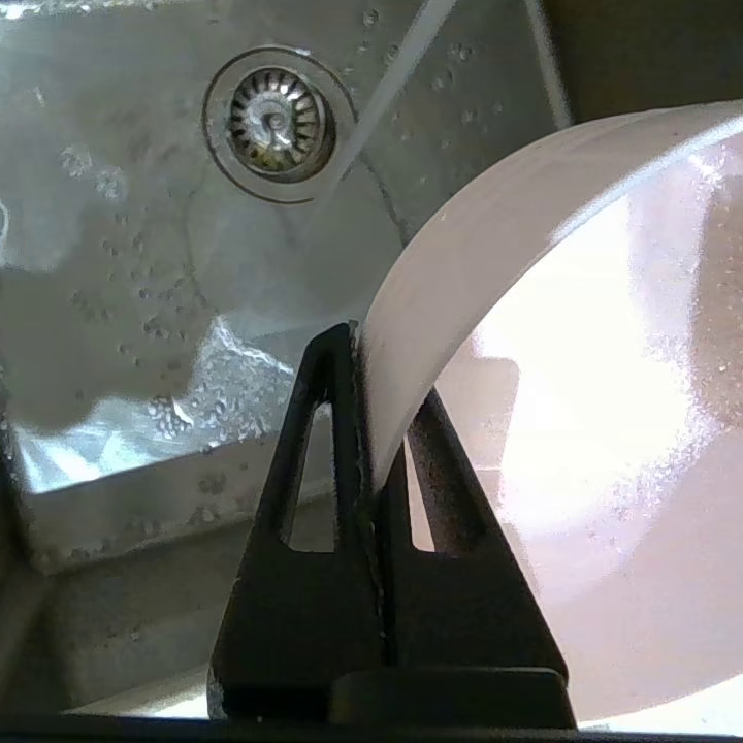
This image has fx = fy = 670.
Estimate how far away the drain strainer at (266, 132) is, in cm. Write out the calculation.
Physical size ≈ 11.4 cm
Edge pixels: (237, 185), (308, 57)
Size in pixels = √((308 - 237)² + (185 - 57)²) = 146 px
Depth = focal length × physical size / size in pixels = 670 × 11.4 / 146 = 52.3 cm
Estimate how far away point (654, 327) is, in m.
0.17
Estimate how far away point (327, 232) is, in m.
0.50
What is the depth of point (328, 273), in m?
0.50
